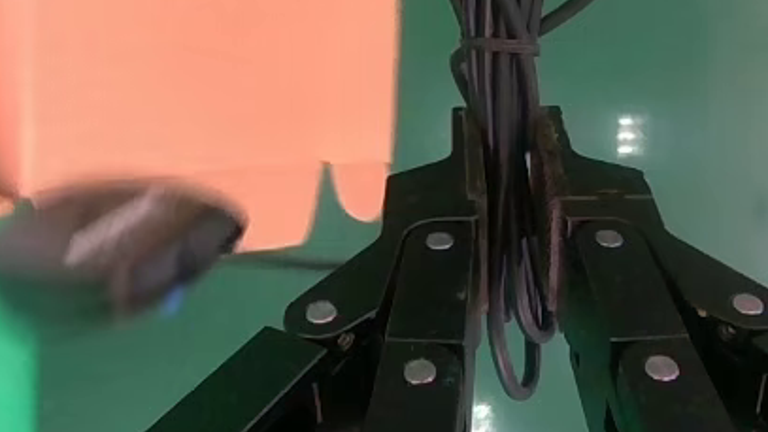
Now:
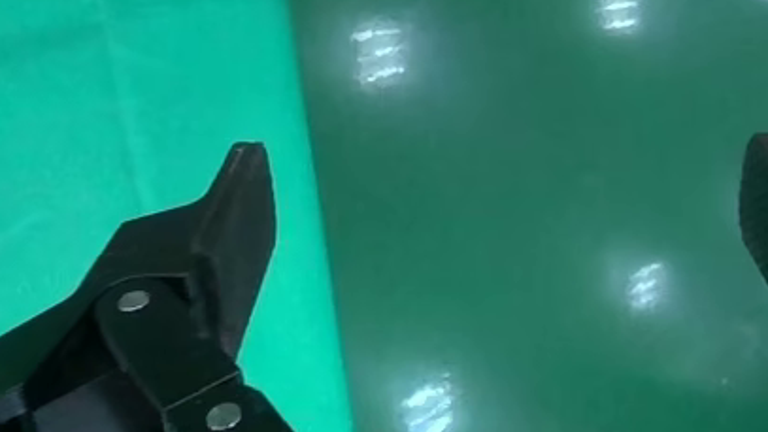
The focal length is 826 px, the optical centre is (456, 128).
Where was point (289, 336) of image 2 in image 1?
out of view
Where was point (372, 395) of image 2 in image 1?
out of view
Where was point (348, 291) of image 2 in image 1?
out of view
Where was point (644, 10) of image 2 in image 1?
hidden
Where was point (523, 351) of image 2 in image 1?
out of view
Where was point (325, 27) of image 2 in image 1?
[69, 364]
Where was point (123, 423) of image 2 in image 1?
on the gripper
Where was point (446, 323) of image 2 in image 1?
out of view
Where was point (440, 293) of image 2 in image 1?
out of view
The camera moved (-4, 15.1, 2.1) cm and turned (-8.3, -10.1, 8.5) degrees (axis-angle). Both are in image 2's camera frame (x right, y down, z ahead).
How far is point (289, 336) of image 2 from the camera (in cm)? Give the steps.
In image 1: out of view, so can't triangulate
Depth ≈ 50.3 cm
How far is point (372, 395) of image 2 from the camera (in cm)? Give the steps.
In image 1: out of view, so can't triangulate
Depth ≈ 55.3 cm
